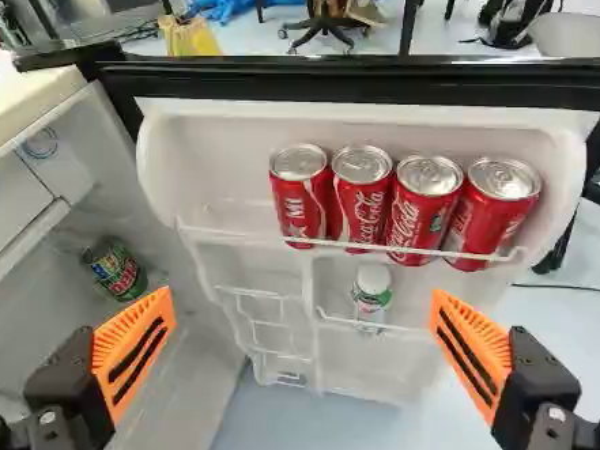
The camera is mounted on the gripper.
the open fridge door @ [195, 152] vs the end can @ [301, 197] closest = the end can
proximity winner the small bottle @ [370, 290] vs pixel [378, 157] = pixel [378, 157]
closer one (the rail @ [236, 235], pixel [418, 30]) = the rail @ [236, 235]
